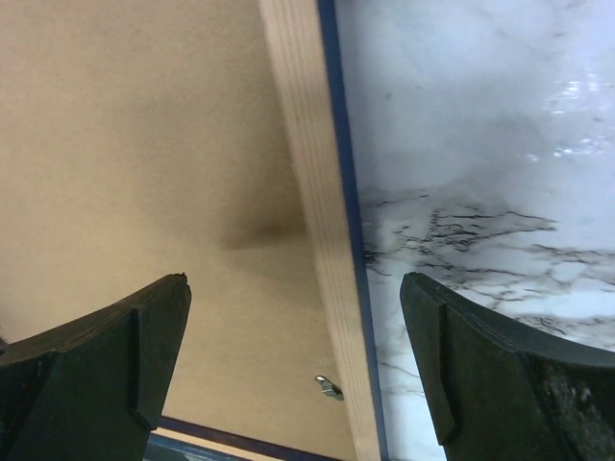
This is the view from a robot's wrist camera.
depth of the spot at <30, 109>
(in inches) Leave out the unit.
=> 6.2
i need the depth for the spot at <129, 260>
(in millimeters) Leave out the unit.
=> 198
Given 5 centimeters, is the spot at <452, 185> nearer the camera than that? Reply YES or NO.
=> NO
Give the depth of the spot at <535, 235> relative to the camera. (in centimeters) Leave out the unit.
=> 12.9
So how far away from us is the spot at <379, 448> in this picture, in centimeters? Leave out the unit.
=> 21.7
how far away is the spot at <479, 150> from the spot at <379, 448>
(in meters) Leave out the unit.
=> 0.181
